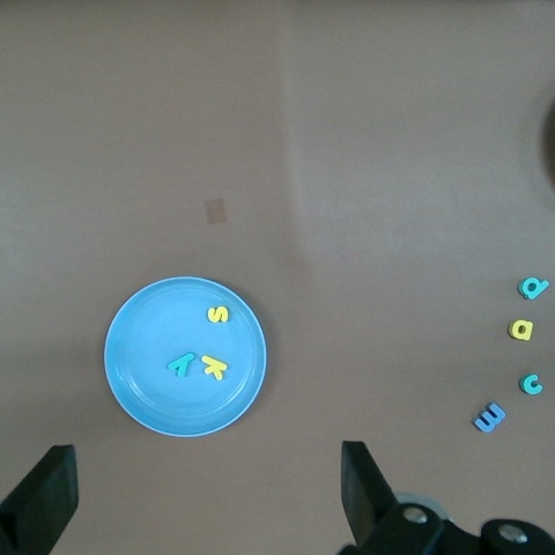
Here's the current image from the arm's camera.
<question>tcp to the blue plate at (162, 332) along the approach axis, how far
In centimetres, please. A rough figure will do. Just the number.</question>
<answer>40</answer>
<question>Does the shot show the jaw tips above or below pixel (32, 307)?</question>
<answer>below</answer>
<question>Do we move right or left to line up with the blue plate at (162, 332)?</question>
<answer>left</answer>
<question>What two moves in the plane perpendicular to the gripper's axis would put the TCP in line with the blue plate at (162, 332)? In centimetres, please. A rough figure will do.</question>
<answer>9 to the left and 4 down</answer>
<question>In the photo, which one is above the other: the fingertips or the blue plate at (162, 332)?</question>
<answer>the blue plate at (162, 332)</answer>
